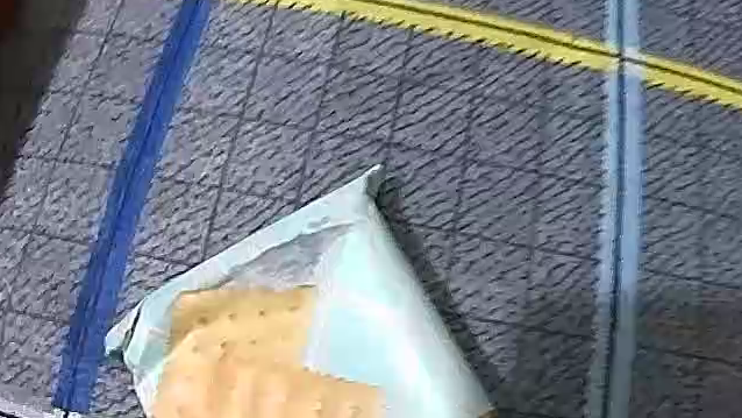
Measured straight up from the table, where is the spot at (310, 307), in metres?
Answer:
about 0.016 meters
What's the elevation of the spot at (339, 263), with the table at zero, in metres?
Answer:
about 0.016 meters
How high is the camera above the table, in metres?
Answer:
about 0.132 meters
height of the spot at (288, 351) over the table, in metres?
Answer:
about 0.015 meters
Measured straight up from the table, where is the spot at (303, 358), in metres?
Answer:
about 0.015 meters
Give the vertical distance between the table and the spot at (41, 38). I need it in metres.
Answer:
about 0.000 meters
